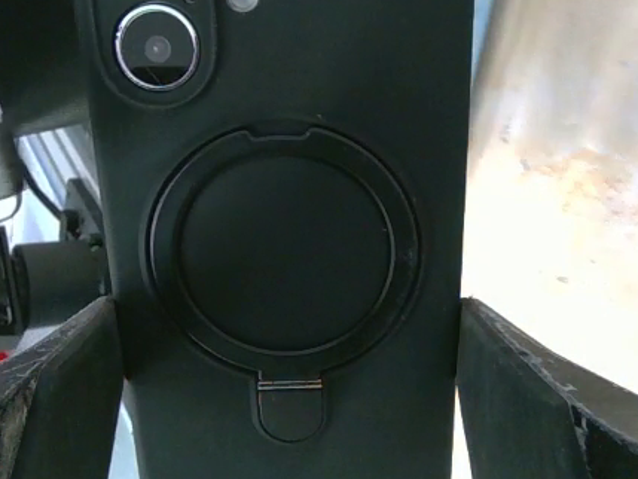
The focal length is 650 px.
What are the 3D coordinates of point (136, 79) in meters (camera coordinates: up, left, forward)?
(0.030, 0.035, 0.120)

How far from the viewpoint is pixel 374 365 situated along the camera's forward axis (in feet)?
0.457

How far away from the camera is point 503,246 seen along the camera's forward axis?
0.656 feet

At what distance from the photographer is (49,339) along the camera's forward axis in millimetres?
114

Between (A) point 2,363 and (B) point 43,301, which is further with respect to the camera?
(B) point 43,301

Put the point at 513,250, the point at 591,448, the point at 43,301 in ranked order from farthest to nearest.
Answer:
the point at 43,301 → the point at 513,250 → the point at 591,448

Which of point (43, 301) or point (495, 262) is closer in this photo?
point (495, 262)

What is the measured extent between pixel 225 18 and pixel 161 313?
0.201 feet

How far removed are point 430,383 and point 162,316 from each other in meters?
0.059

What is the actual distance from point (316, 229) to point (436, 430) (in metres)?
0.054

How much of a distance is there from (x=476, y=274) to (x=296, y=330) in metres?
0.093

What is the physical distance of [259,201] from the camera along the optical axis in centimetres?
12.8

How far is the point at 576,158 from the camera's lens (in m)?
0.177

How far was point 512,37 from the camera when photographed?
0.622ft

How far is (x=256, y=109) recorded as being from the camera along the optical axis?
0.123 meters

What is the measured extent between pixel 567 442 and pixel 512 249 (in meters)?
0.117

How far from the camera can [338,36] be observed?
11.9 centimetres

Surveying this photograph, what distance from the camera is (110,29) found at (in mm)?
117

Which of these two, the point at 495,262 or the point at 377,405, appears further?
the point at 495,262

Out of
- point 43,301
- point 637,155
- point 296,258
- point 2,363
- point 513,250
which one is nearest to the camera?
point 2,363

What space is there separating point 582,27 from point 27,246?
0.402 meters

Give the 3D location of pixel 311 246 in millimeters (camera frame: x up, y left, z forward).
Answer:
(-1, 2, 131)

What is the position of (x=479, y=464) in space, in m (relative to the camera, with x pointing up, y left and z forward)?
(-0.044, -0.031, 0.127)
